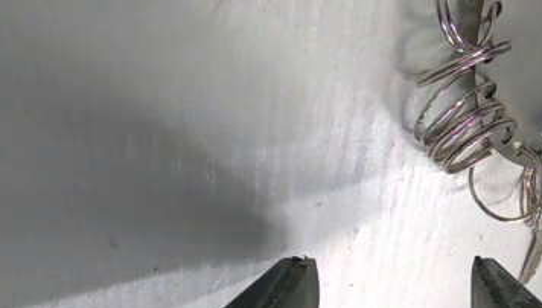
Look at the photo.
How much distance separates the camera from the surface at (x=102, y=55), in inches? Roughly 4.6 inches.
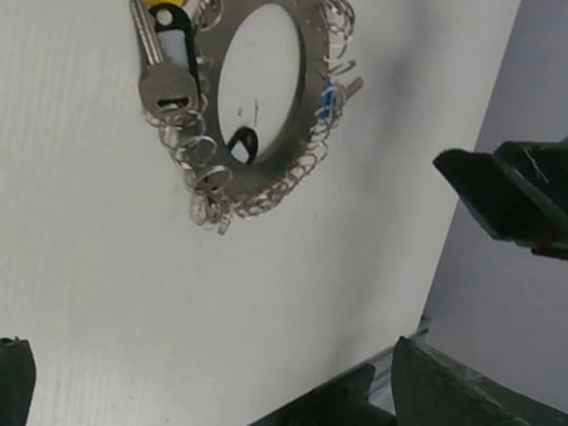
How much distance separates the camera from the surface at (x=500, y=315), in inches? Roughly 33.5 inches.
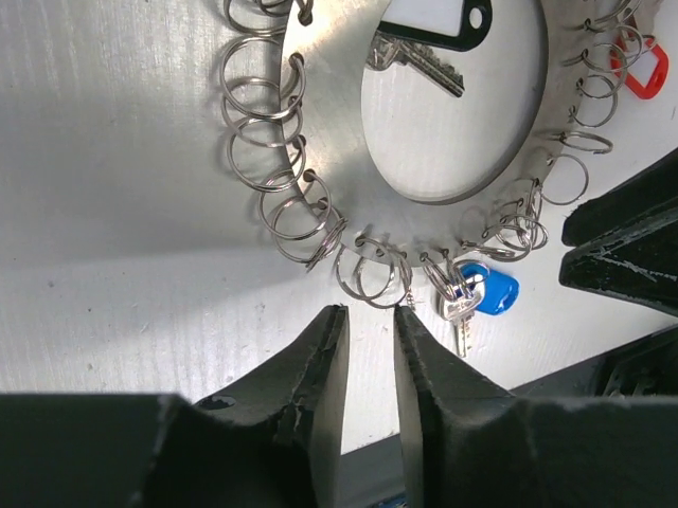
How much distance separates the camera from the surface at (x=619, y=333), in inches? Roughly 13.2 inches.
